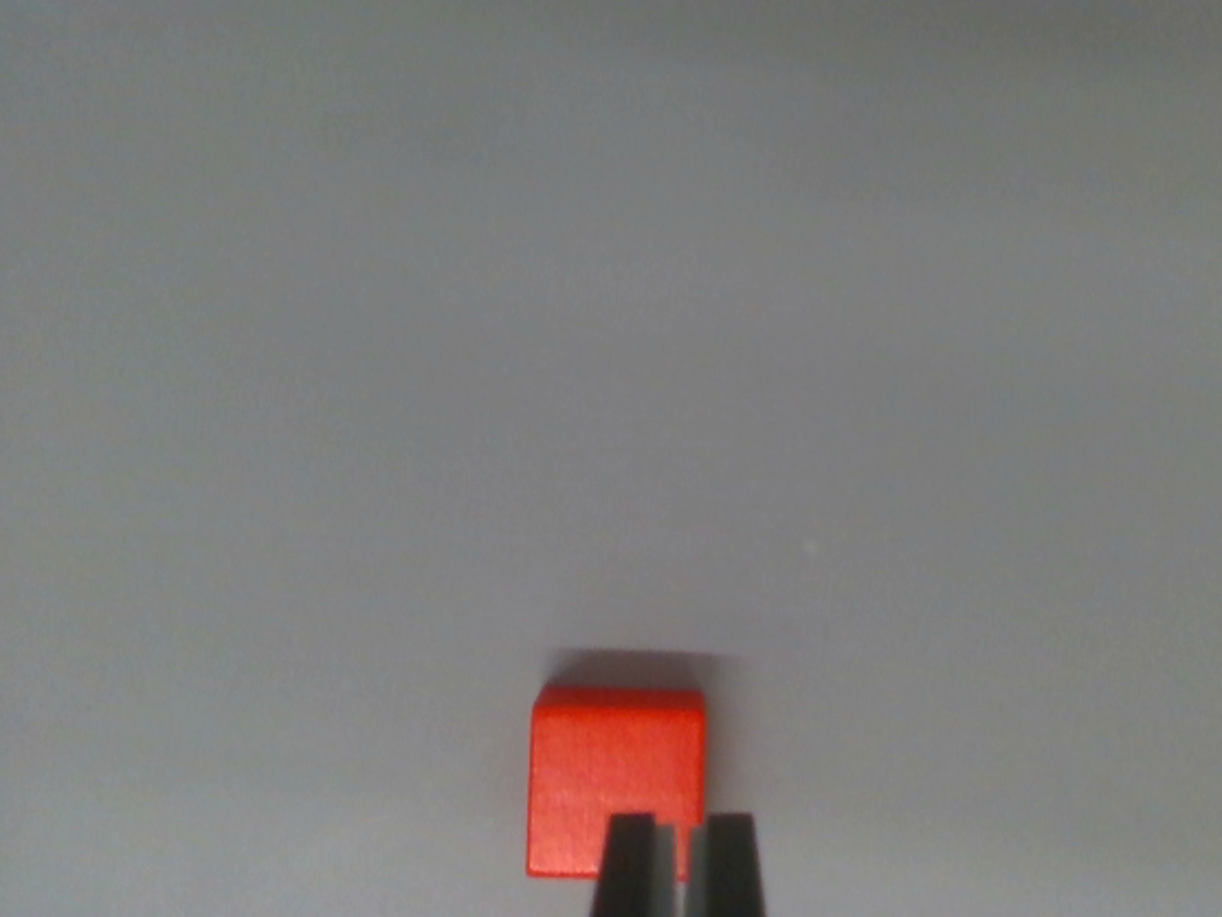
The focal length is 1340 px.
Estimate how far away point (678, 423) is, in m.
0.36
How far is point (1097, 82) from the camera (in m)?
0.35
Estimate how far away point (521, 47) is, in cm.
35.6
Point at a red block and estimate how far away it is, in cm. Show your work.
Position in the image: (612, 750)
Endpoints: (531, 780), (703, 786)
Span in the image = sqrt((703 - 531)^2 + (786 - 780)^2) = 172 px
True span: about 4.3 cm
Depth = focal length * true span / span in the image = 1340 * 4.3 / 172 = 33.5 cm
